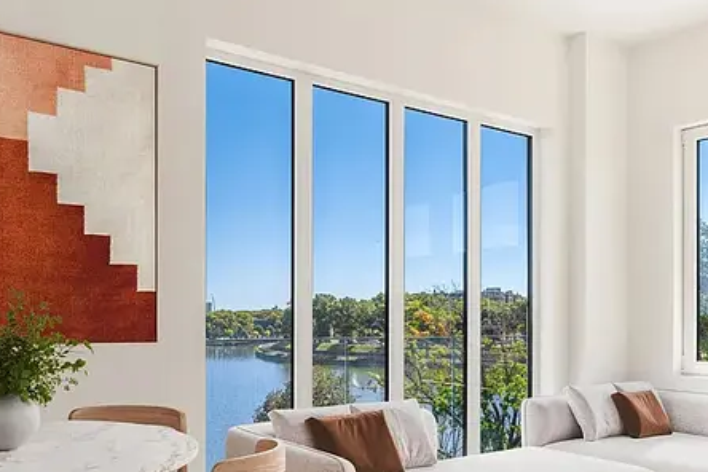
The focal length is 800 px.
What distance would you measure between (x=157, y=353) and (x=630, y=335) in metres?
3.20

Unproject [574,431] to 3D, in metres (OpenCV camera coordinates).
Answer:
(1.24, 1.10, 4.34)

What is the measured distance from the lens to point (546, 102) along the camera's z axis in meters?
5.01

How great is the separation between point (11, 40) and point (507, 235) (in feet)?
9.77

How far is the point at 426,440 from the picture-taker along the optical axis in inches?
139

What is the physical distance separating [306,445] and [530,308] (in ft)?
7.83

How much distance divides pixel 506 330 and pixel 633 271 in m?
1.00

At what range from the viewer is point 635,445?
13.2 feet

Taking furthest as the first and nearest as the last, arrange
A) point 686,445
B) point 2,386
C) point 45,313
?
point 686,445 → point 45,313 → point 2,386

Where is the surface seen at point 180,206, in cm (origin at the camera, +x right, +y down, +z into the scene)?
(-72, -11, 347)

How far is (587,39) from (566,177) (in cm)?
86

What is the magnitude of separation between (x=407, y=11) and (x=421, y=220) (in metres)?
1.11

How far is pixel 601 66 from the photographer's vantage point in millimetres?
5169

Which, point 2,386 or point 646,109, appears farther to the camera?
point 646,109

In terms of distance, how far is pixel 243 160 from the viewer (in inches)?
155

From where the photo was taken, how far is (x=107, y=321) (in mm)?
3193

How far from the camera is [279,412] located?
3.16 meters

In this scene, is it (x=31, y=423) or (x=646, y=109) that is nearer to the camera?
(x=31, y=423)

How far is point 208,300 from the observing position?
3.70 meters

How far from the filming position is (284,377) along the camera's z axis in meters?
3.93

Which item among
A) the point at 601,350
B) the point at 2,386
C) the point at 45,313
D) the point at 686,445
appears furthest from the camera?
the point at 601,350

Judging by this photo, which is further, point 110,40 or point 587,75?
point 587,75

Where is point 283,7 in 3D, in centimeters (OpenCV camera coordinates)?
(-32, -104, 387)
